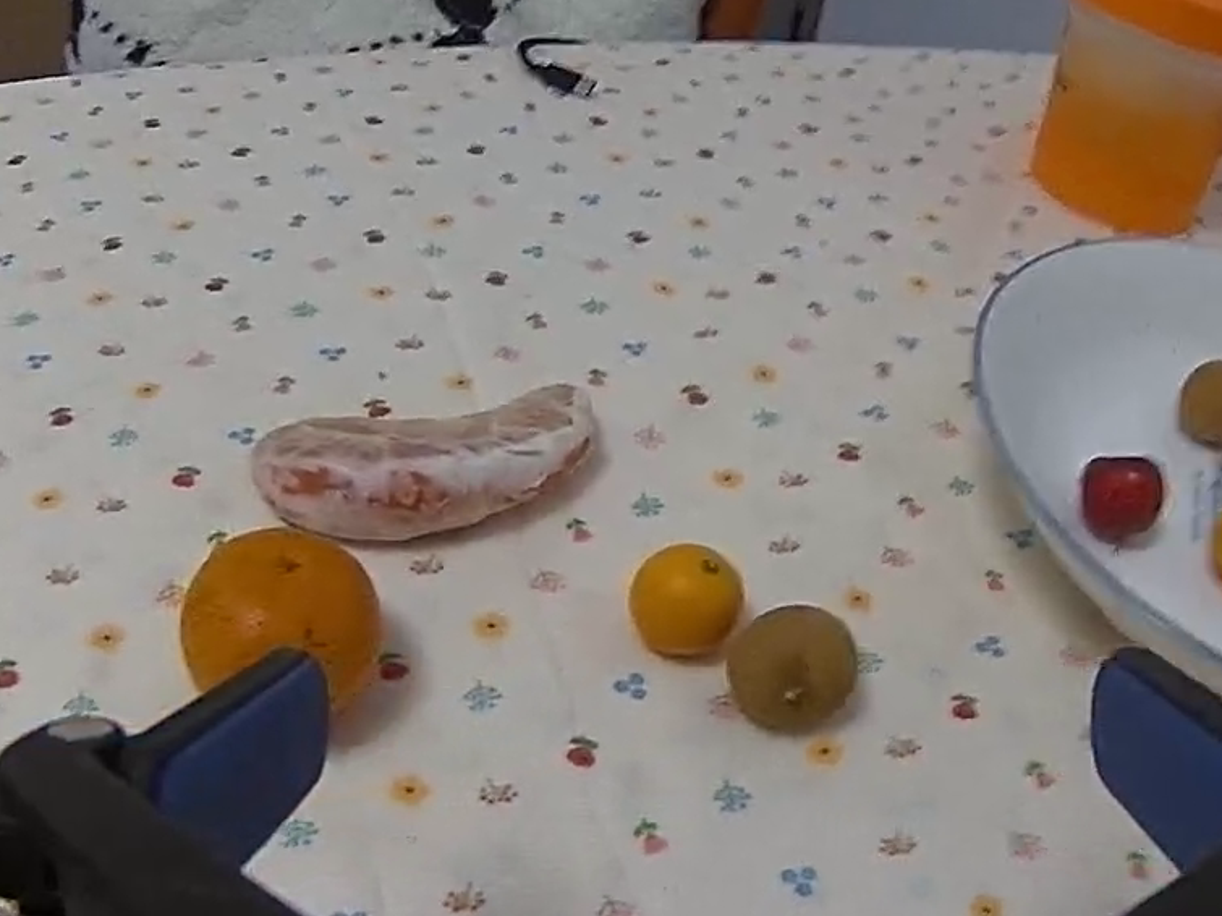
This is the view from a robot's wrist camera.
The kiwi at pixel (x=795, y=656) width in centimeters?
Approximately 2.8 centimeters.
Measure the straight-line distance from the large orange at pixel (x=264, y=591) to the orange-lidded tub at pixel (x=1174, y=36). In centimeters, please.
Approximately 36.3 centimeters.
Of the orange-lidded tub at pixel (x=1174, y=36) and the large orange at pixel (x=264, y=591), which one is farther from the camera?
The orange-lidded tub.
